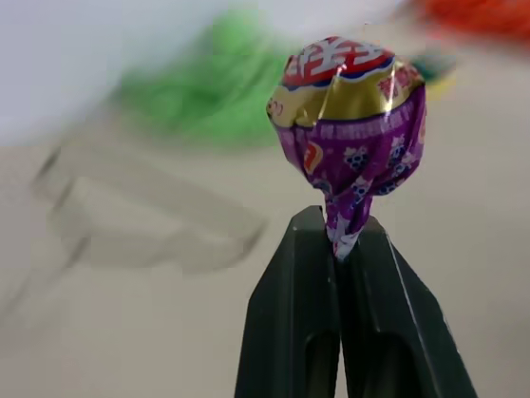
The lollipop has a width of 0.027 m.
